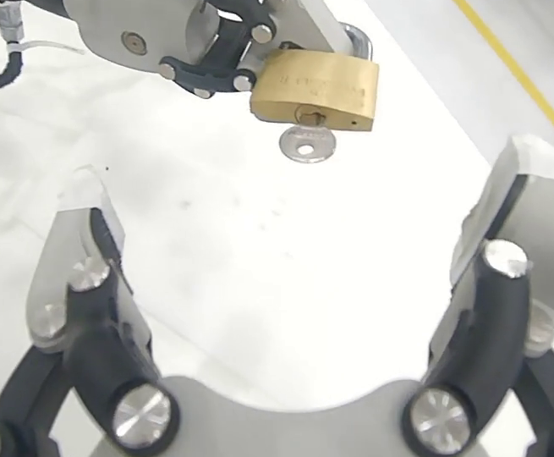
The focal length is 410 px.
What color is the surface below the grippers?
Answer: White
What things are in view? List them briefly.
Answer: Two robot grippers, a padlock, a key
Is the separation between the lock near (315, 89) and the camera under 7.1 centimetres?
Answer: No.
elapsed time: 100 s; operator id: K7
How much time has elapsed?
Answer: The elapsed time is 100 s.
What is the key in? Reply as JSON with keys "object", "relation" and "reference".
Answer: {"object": "key", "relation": "in", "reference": "padlock"}
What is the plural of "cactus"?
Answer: Cacti or cactuses
